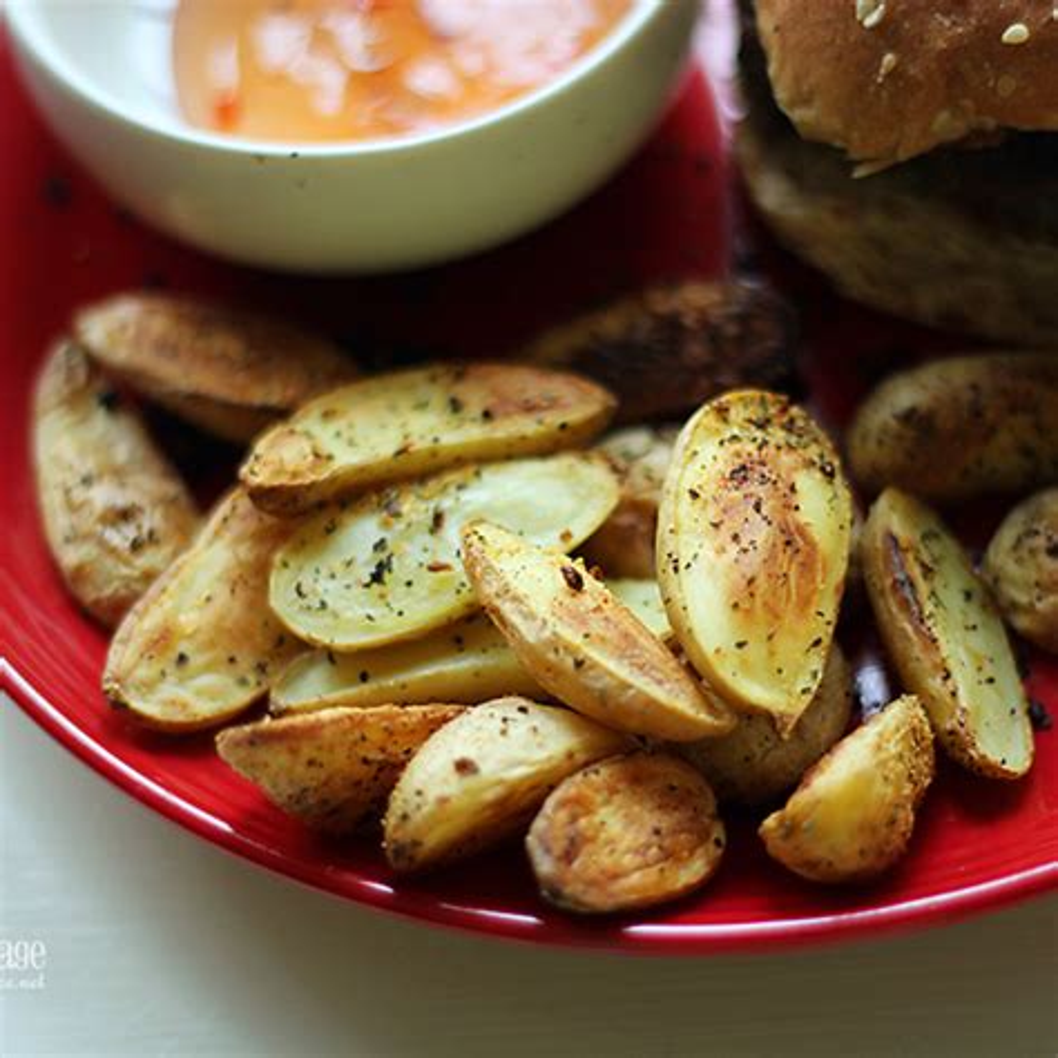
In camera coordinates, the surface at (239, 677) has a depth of 0.427 meters.
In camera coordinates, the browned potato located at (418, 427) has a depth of 0.436 meters.
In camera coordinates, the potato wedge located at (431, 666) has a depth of 0.414 meters.
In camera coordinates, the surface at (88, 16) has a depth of 0.503 meters.
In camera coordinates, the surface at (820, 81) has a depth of 0.437 meters.
